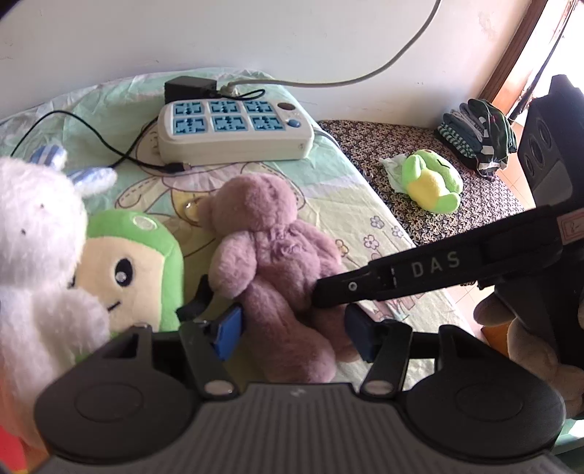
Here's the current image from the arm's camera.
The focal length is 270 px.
Operator: Can you see whether the point at (296, 122) or the point at (438, 79) is farther from the camera?
Robot: the point at (438, 79)
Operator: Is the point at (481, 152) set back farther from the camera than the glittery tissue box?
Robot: I can't find the glittery tissue box in this picture.
Operator: If I'm looking through this camera, how far away is the point at (110, 253)?
Robot: 103 mm
Operator: Can you see the cream power strip?
Robot: yes
Operator: Give a pixel on a pink plush bear, and its distance along the optical axis in mm.
Robot: (270, 251), 162 mm
